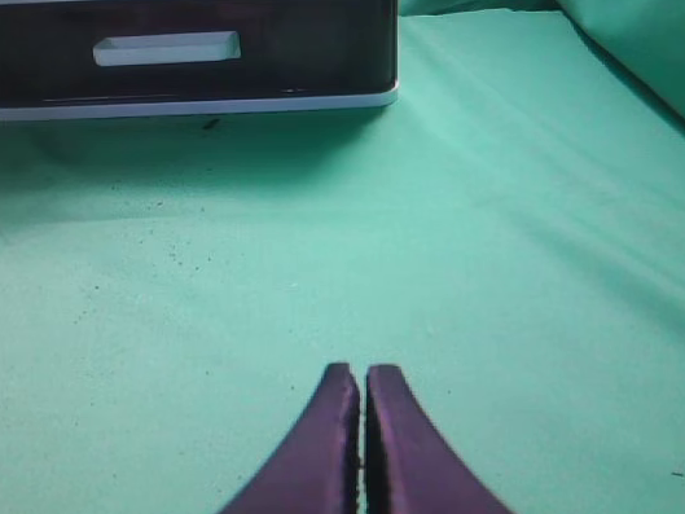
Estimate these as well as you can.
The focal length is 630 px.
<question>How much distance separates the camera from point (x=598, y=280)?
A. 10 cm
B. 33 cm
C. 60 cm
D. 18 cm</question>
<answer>B.</answer>
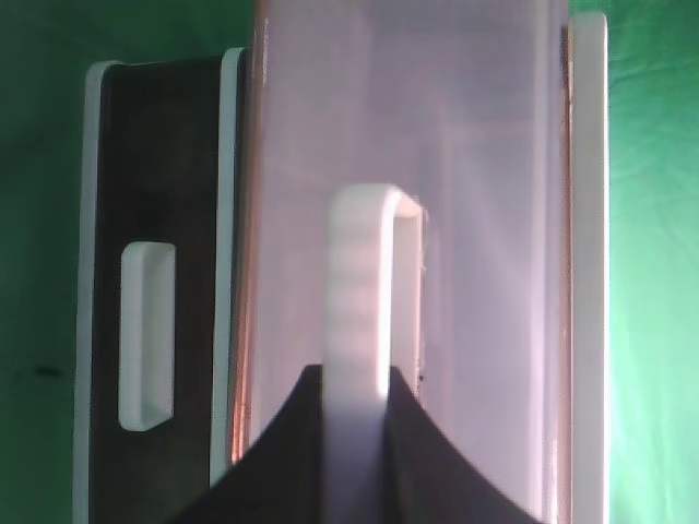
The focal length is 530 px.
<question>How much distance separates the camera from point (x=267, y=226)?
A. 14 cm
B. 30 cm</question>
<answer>B.</answer>
